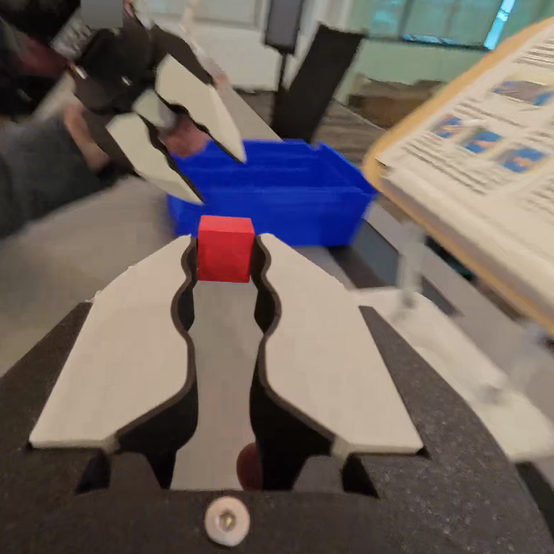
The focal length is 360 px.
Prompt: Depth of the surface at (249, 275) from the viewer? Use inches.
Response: The camera is 5.4 in from the surface at (249, 275).

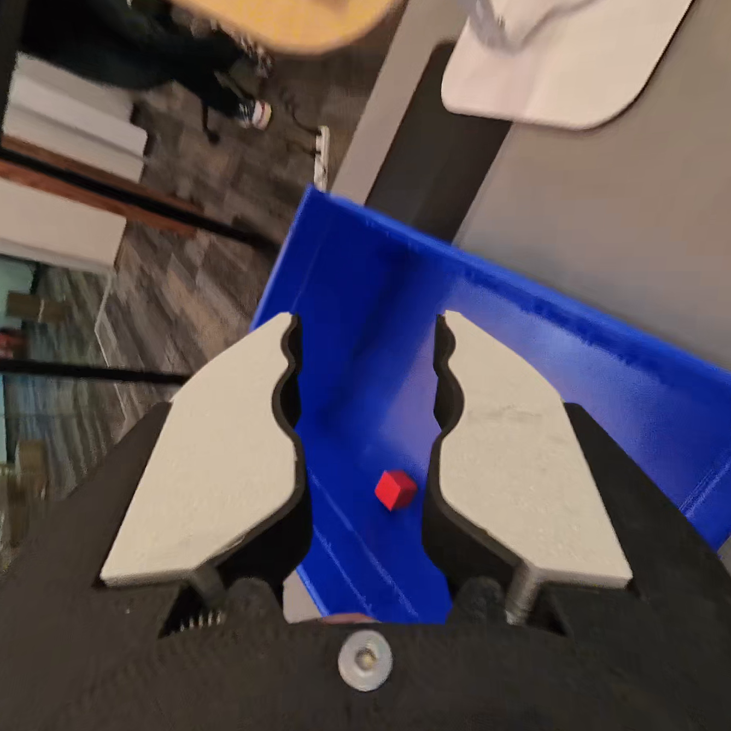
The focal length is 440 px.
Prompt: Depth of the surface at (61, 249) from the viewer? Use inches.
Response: The camera is 134.2 in from the surface at (61, 249).

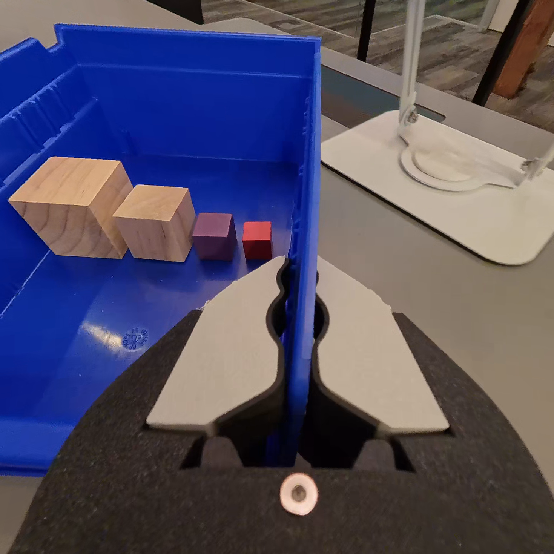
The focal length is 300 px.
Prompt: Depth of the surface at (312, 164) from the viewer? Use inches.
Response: The camera is 5.6 in from the surface at (312, 164).

